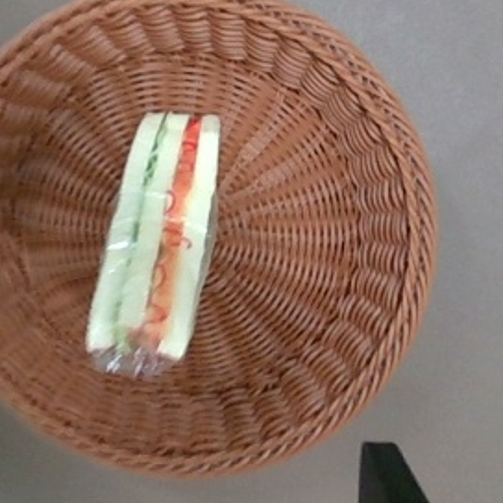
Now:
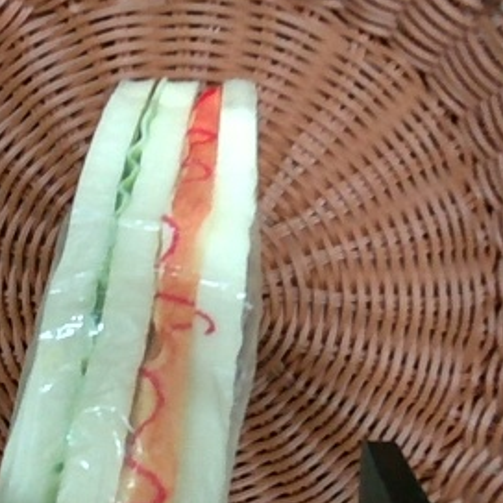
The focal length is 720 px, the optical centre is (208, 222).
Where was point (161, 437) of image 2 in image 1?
[164, 292]
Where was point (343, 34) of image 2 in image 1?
[272, 86]
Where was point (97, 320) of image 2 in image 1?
[135, 240]
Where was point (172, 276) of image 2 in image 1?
[171, 220]
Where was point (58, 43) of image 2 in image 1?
[111, 87]
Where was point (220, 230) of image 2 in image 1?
[196, 198]
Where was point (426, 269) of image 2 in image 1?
[316, 219]
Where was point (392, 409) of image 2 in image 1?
[297, 299]
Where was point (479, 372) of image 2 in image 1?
[348, 279]
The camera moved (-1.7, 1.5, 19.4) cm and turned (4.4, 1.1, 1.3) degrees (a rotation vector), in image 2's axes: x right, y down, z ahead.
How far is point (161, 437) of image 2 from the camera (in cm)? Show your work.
In image 1: (164, 292)
Lens distortion: small
With the camera's turn undone = (164, 292) rotated by (-4.4, -1.1, -1.3) degrees = (152, 350)
Shift in y = 350 − 437 = -87 px
Pixels from centre = 350 − 222 = 128 px
Depth = (focal length × move down − pixels from centre × move ahead) ÷ shift = (720 × 1.5 − 128 × 19.4) ÷ (-87) = (1080 − 2483.2) ÷ (-87) = -1403.2 ÷ (-87) = 16.1 cm
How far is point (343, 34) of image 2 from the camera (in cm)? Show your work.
In image 1: (272, 86)
Lens distortion: small
With the camera's turn undone = (272, 86) rotated by (-4.4, -1.1, -1.3) degrees = (255, 141)
Shift in y = 141 − 34 = 107 px
Pixels from centre = 141 − 222 = -81 px
Depth = (focal length × move down − pixels from centre × move ahead) ÷ shift = (720 × 1.5 − (-81) × 19.4) ÷ 107 = (1080 − (-1571.4)) ÷ 107 = 2651.4 ÷ 107 = 24.8 cm
